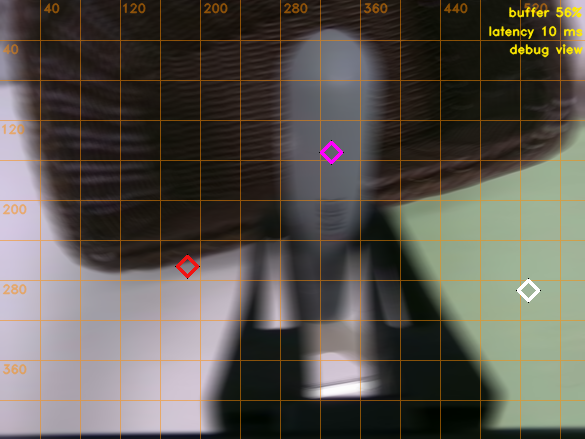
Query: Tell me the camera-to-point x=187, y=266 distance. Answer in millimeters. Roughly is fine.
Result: 330
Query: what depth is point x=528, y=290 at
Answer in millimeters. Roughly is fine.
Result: 276
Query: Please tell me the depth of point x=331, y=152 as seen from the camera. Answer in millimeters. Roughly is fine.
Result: 81
